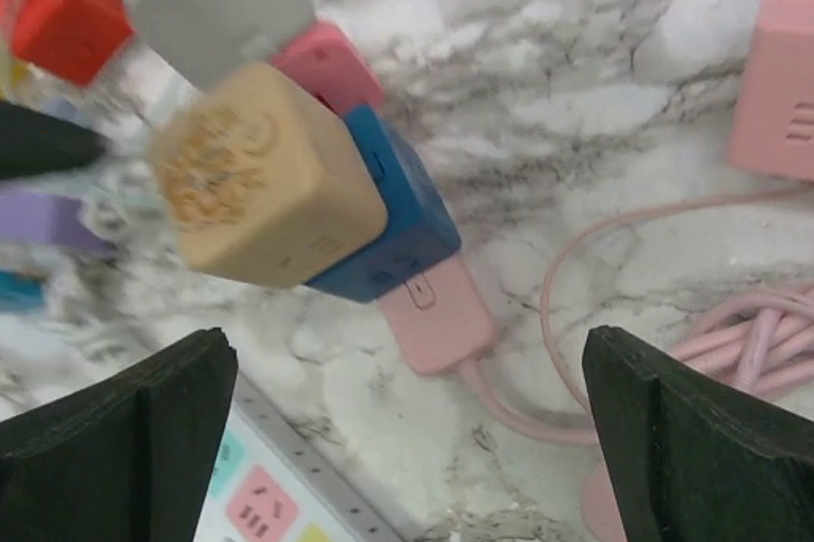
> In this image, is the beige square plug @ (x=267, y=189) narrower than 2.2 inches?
no
